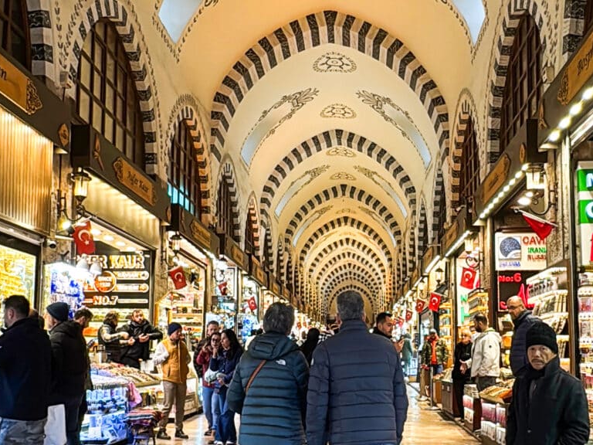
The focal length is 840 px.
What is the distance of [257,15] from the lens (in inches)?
490

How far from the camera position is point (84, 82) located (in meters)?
8.06

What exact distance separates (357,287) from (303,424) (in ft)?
163

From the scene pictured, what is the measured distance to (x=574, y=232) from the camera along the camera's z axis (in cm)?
605

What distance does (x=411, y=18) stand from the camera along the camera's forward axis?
39.6 ft

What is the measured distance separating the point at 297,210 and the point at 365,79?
449 inches

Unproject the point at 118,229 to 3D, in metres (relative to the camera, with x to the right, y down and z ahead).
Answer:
(-1.84, 0.08, 8.71)

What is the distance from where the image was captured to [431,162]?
16336 millimetres

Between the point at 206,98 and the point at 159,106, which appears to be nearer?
the point at 159,106

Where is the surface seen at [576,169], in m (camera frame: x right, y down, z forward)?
(2.03, -0.38, 6.06)

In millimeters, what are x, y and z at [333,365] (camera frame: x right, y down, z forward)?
(168, 638, 3760)

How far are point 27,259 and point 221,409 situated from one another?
2294 millimetres

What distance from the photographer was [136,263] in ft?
33.8

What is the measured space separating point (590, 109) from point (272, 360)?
271 centimetres

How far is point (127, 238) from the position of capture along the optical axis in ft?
30.3

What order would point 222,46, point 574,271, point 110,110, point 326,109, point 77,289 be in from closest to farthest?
point 574,271 → point 77,289 → point 110,110 → point 222,46 → point 326,109

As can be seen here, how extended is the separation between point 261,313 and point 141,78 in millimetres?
12936

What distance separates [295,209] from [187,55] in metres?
15.0

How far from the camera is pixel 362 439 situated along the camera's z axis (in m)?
3.68

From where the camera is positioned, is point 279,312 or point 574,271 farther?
point 574,271

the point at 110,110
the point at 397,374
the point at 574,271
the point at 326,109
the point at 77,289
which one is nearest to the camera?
the point at 397,374

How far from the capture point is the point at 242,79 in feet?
44.2

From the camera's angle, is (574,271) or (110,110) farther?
(110,110)
